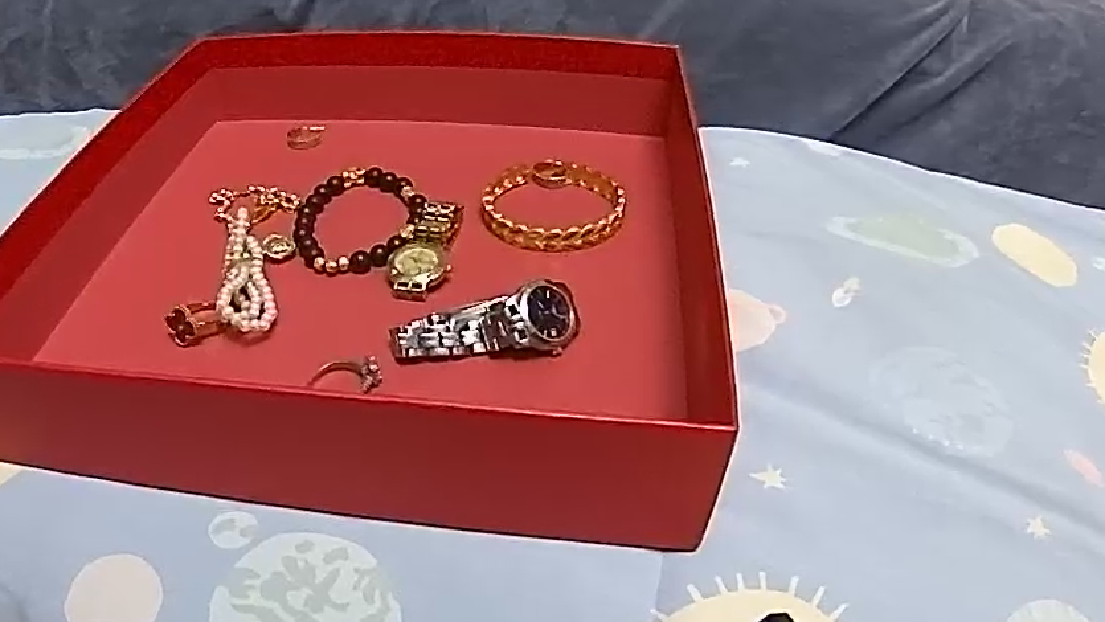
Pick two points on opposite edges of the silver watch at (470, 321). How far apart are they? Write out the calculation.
Physical size ≈ 5.9 cm
Edge pixels: (402, 325), (578, 315)
Apparent size = √((578 - 402)² + (325 - 315)²) = 176 px
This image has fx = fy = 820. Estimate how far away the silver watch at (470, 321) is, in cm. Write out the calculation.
Depth = focal length · physical size / apparent size = 820 · 5.9 / 176 = 27.5 cm
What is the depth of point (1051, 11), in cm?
59.9
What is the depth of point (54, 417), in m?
0.223
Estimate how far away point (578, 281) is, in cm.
29.6
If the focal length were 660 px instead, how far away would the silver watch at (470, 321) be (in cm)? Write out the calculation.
Depth = focal length · physical size / apparent size = 660 · 5.9 / 176 = 22.1 cm
